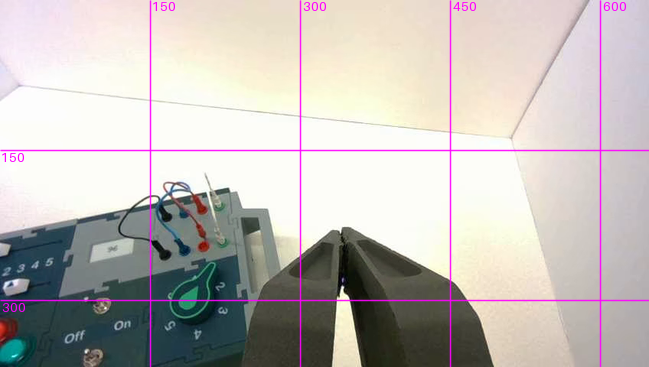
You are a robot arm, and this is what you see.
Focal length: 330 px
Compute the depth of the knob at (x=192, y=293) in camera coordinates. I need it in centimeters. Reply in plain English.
Estimated at 34.4 cm.
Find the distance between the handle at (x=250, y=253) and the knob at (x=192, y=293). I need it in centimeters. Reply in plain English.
Just about 9.7 cm.
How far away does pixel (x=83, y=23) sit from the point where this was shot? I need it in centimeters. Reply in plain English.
It's roughly 55.6 cm from the lens.
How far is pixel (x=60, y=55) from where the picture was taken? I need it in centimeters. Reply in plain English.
Looks like 61.4 cm.
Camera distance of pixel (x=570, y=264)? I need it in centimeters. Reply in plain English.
The camera is 40.7 cm from pixel (x=570, y=264).
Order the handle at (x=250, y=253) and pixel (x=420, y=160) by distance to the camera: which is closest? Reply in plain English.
The handle at (x=250, y=253) is the nearer one.
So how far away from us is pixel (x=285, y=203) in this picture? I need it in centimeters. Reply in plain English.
Roughly 50.8 cm from the viewpoint.
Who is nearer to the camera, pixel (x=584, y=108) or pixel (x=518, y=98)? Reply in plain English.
Should be pixel (x=584, y=108).
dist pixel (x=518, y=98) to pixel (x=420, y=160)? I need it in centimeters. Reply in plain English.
That's roughly 19.0 cm.
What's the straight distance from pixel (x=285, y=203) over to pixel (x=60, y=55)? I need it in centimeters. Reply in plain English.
I'd say 53.2 cm.
